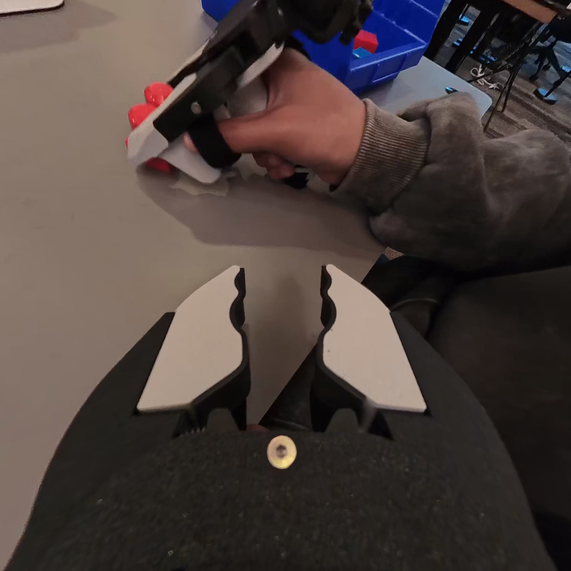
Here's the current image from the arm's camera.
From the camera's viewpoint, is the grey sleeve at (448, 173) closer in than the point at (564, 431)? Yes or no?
no
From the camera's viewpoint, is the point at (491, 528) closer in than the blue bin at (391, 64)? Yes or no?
yes
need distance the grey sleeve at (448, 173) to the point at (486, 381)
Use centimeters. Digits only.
14.8
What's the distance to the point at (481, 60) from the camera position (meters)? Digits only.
2.577
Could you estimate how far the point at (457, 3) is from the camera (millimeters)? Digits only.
1115
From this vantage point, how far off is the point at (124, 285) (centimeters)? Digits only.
17.0
